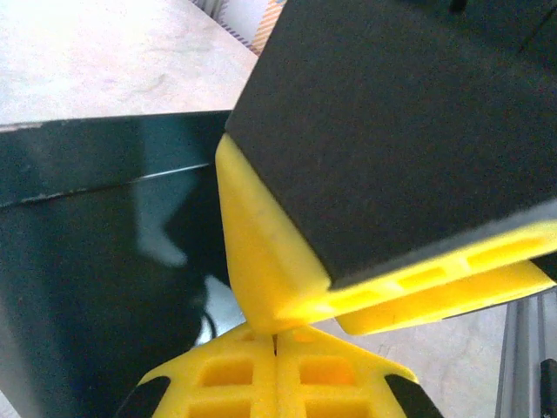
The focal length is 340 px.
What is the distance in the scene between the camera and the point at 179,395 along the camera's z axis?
5.9 cm

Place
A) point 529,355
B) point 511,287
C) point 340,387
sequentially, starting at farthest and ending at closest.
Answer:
point 529,355 > point 511,287 > point 340,387

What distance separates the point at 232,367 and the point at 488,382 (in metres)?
0.308

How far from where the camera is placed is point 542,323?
399mm

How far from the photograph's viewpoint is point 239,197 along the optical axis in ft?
0.198

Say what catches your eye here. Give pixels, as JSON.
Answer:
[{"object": "dark green mass", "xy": [104, 261]}]

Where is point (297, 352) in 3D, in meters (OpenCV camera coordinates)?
(0.005, 0.030, 0.072)

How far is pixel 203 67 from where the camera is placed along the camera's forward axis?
46.4 centimetres

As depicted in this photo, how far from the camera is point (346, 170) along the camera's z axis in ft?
0.150

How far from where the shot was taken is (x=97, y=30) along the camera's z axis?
403mm

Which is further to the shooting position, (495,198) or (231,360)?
(231,360)

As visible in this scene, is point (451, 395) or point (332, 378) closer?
point (332, 378)

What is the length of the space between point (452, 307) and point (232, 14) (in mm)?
738

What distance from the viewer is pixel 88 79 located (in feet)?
1.071

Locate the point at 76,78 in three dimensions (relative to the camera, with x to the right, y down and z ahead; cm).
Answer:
(-18.6, -12.4, 31.8)

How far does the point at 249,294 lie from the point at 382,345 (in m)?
0.229

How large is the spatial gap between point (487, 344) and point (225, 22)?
2.302 feet

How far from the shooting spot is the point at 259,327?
2.86 inches
